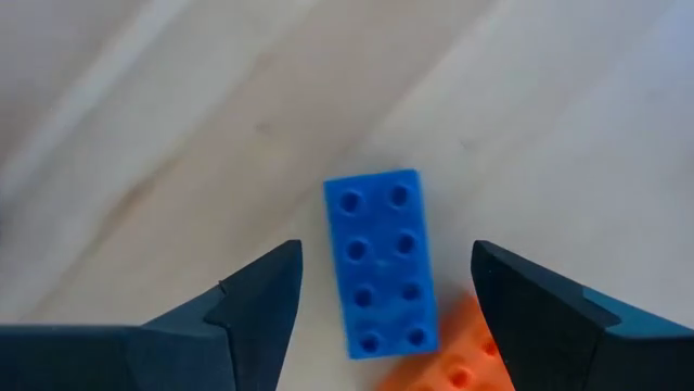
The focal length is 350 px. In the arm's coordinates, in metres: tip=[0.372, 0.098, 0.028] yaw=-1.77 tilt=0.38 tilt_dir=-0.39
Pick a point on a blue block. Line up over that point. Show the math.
Blue block: at (382, 261)
Spot straight below the gripper: (380, 257)
Offset right in the image ≈ 0.000 m
Offset up in the image ≈ -0.001 m
Image right, in the arm's axes = (cos(yaw), sin(yaw)) = (cos(-1.77), sin(-1.77)) = (-0.198, -0.980)
Image up, in the arm's axes = (-sin(yaw), cos(yaw)) = (0.980, -0.198)
Move = offset right × image right + offset up × image up = 0.000 × (-0.198, -0.980) + (-0.001) × (0.980, -0.198) = (-0.001, 0.000) m
Target = tip + move = (0.372, 0.098) + (-0.001, 0.000) = (0.371, 0.098) m
Distance to move = √((-0.001)² + 0.000²) = 0.001 m
Lined up before moving (within 0.02 m)? 0.001 < 0.02, so yes
